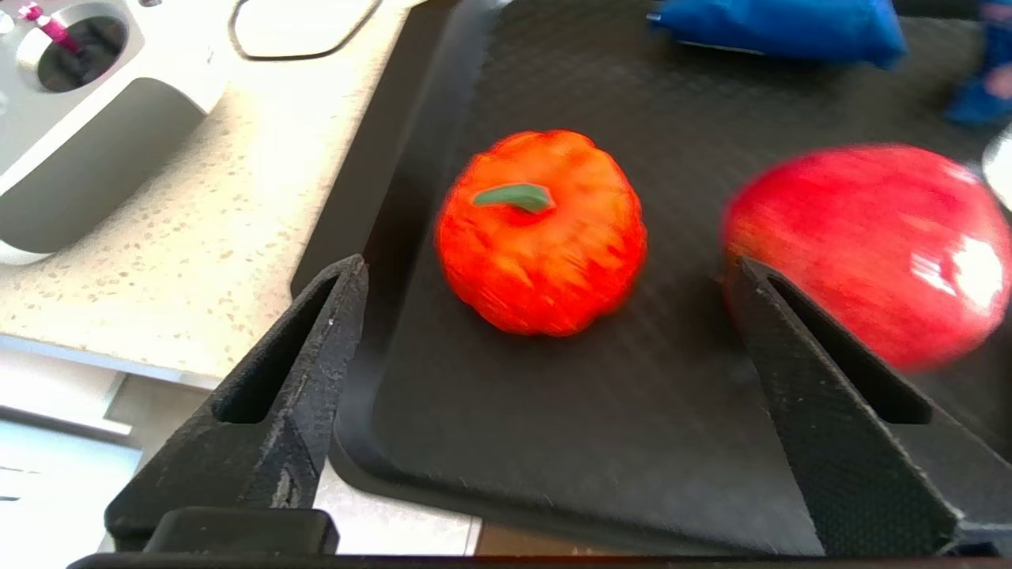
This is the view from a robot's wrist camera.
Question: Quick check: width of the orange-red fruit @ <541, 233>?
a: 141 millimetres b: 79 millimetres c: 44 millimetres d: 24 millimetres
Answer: b

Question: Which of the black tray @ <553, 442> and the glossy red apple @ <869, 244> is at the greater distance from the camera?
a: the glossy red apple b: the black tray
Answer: b

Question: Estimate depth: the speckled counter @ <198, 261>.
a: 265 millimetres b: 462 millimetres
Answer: a

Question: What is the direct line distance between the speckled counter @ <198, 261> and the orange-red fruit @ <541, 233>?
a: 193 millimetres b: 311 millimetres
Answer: a

